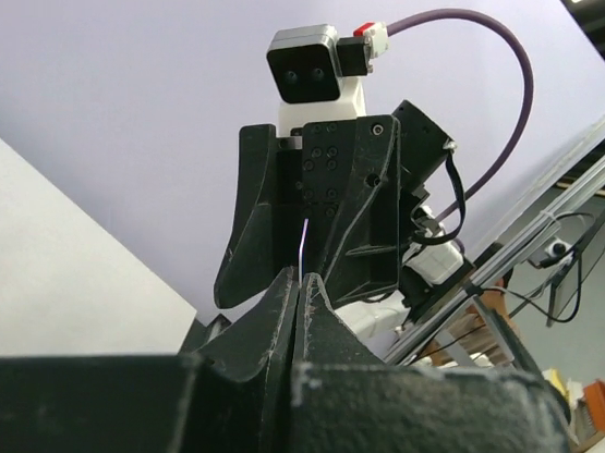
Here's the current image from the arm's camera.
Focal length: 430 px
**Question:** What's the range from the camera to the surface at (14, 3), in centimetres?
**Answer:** 73.2 centimetres

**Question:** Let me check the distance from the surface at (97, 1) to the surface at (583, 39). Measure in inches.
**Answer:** 34.4 inches

